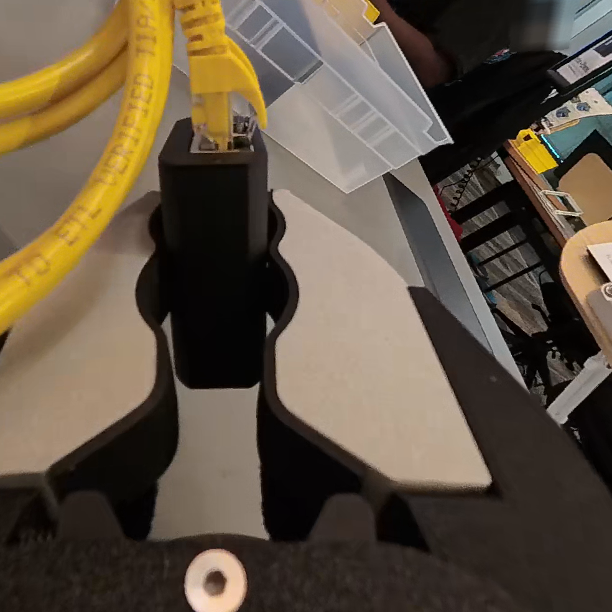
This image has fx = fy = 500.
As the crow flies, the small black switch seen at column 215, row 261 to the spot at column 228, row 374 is 2.8 centimetres.
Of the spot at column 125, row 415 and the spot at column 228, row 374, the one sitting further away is the spot at column 228, row 374.
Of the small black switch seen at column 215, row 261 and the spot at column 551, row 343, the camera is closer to the small black switch seen at column 215, row 261.
